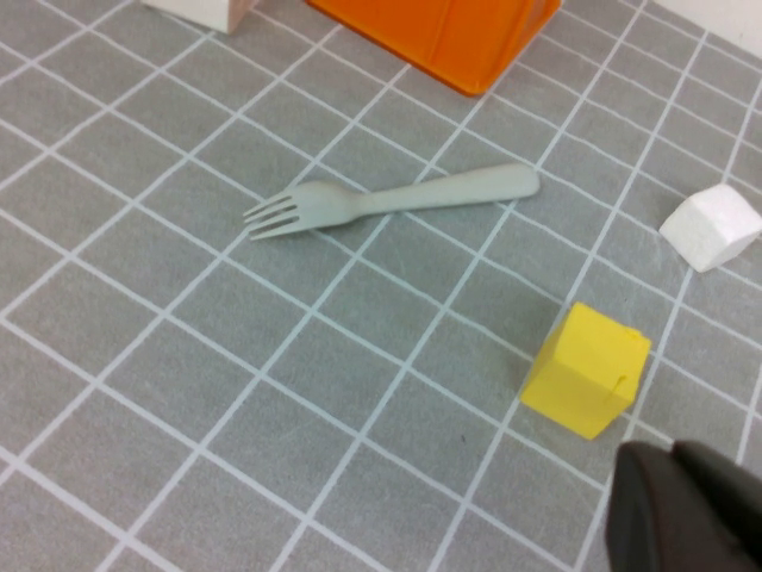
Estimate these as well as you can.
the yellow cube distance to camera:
28.4 centimetres
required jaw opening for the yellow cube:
4.2 centimetres
